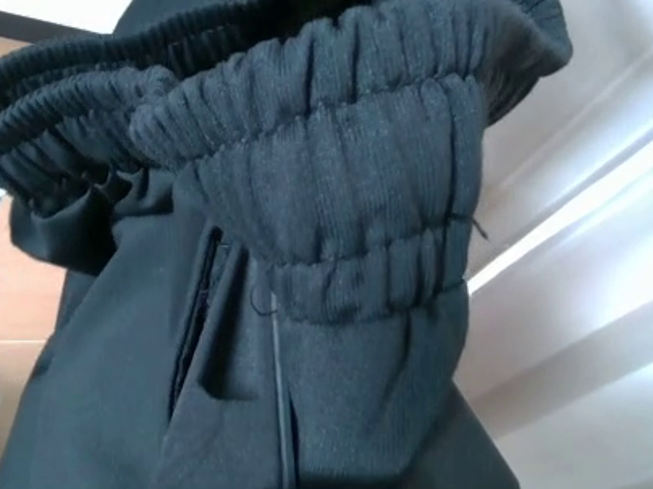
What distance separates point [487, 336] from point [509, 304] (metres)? around 0.07 metres
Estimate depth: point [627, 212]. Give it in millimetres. around 637 millimetres
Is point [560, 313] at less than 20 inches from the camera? no
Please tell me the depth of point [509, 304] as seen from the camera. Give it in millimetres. around 763 millimetres
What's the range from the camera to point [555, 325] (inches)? around 29 inches
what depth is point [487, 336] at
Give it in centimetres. around 80 centimetres
